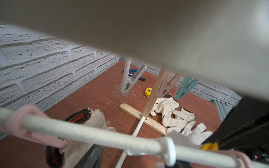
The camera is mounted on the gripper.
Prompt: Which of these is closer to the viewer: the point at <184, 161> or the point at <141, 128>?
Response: the point at <184, 161>

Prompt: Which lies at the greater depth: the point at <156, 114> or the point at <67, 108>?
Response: the point at <156, 114>

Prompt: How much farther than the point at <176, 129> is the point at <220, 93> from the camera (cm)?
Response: 22.7 centimeters

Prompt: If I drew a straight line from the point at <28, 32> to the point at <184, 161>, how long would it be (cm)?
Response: 41.0 centimeters

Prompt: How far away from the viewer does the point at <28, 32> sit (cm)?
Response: 25.6 centimeters

